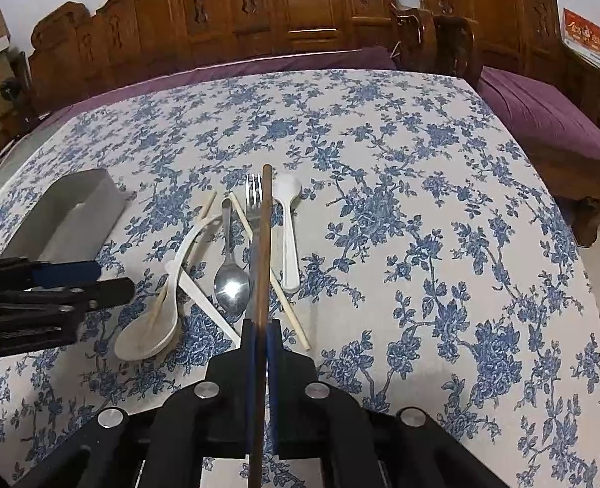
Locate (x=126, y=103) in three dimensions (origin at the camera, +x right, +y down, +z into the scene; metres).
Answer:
(-0.432, -0.369, 0.644)

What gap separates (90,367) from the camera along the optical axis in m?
0.206

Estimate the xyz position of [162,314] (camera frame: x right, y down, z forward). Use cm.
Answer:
(-11.1, 5.8, 23.0)

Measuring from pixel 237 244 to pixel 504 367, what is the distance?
10.06 inches

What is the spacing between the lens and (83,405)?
0.598 feet

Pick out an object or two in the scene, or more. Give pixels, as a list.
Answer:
- dark brown chopstick [262, 267]

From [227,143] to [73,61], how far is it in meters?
1.628

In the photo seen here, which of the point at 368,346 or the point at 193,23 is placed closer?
the point at 368,346

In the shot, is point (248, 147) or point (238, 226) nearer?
point (238, 226)

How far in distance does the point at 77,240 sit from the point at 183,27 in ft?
4.195

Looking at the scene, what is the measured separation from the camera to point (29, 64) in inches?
44.72

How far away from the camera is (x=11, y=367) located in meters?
0.199

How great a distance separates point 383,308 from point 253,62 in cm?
113.1

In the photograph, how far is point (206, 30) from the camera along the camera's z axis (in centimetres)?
106.3

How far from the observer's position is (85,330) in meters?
0.231

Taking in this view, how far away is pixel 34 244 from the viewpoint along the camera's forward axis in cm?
29.6

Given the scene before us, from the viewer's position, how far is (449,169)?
33.1 cm
